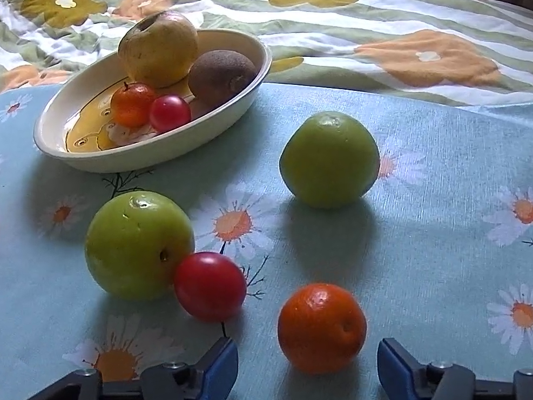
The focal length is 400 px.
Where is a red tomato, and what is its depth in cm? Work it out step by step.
Pixel: (210, 286)
Edges: (174, 287), (246, 287)
Span in the image = 246 - 174 = 72 px
Actual span ≈ 3.3 cm
Distance = focal length · actual span / span in the image = 400 · 3.3 / 72 = 18.3 cm
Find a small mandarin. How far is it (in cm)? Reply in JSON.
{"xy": [321, 326], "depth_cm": 14.9}
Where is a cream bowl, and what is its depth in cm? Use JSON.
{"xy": [110, 161], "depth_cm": 22.7}
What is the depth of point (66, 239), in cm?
22.6
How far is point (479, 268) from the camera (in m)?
0.193
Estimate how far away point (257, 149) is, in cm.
26.2
